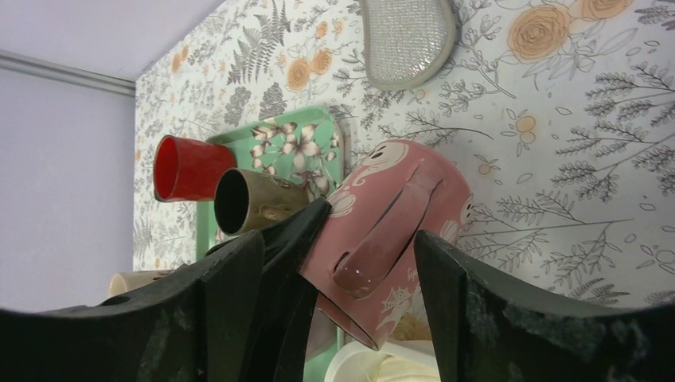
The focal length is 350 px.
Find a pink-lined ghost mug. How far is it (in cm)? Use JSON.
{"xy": [401, 195], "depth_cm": 19.1}
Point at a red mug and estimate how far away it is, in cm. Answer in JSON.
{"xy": [193, 162], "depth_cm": 44.5}
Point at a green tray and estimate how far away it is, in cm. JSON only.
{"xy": [289, 145], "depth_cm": 41.8}
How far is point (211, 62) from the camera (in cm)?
57.1
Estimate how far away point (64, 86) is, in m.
0.764
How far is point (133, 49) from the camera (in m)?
0.697
